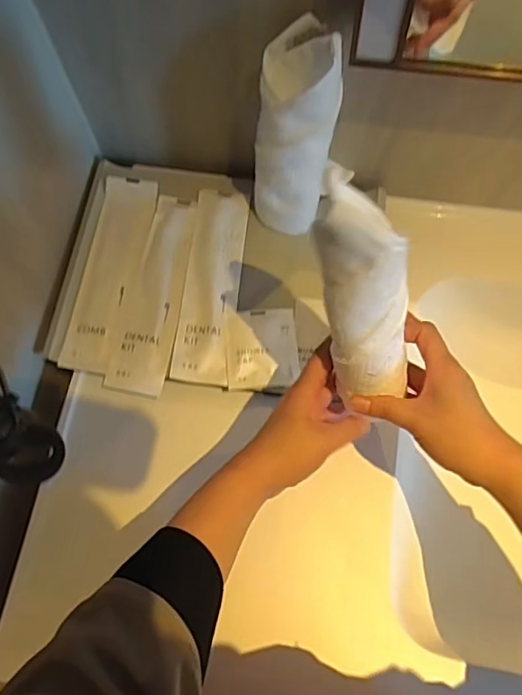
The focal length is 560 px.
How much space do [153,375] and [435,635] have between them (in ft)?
1.212

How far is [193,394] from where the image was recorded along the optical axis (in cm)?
57.3

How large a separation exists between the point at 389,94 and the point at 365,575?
44.2cm

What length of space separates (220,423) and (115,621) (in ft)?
0.832

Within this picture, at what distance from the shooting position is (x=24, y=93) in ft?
1.599

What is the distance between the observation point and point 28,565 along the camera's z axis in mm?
525

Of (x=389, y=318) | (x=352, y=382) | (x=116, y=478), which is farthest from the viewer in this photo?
(x=116, y=478)

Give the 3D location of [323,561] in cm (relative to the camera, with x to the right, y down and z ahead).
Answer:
(5.9, 20.1, 52.4)

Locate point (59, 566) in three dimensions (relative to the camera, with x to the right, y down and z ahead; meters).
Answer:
(-0.189, 0.206, 0.524)

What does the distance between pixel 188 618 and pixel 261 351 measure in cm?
25.1

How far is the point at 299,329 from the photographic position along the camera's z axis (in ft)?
1.878

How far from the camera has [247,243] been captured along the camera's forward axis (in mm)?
603

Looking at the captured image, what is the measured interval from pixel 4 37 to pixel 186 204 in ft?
0.754

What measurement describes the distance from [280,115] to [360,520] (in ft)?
1.223

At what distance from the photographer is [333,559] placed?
1.721ft

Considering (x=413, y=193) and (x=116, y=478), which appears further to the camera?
(x=413, y=193)

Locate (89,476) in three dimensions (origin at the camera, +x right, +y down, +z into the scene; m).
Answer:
(-0.169, 0.127, 0.551)

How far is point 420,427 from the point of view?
41.5cm

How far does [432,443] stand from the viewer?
16.05 inches

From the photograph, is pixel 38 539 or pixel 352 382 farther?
pixel 38 539

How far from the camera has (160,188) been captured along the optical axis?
0.626 metres

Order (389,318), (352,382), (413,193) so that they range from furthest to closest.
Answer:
1. (413,193)
2. (352,382)
3. (389,318)

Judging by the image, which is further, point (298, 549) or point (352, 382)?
point (298, 549)
